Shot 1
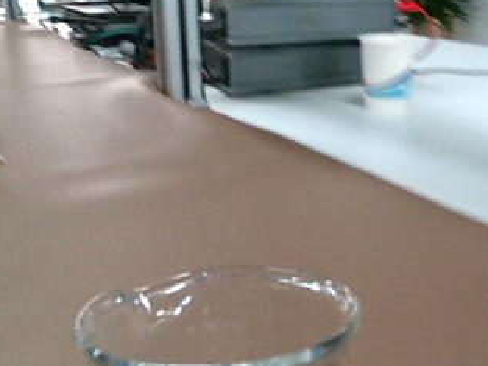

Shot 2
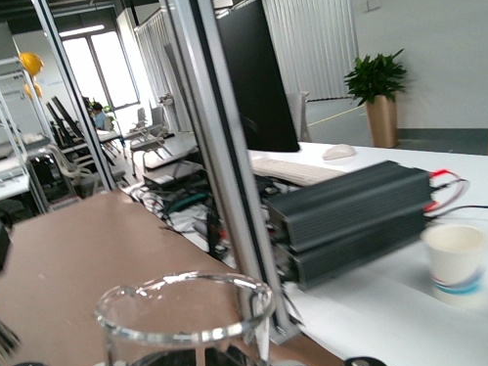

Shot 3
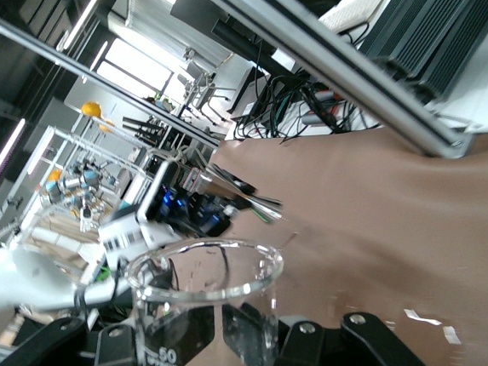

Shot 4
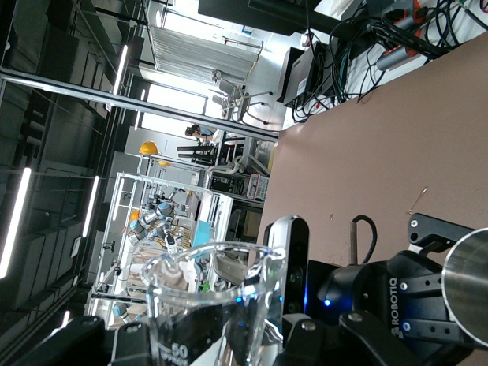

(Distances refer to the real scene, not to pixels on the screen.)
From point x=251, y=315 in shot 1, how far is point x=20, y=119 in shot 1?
About 59.4 centimetres, straight-line.
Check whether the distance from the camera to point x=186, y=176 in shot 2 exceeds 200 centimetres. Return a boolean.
false
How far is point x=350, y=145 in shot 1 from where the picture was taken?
About 59.4 centimetres from the camera.
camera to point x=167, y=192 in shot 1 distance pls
Somewhere near 46.3 centimetres.
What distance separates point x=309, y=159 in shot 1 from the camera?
About 52.0 centimetres.
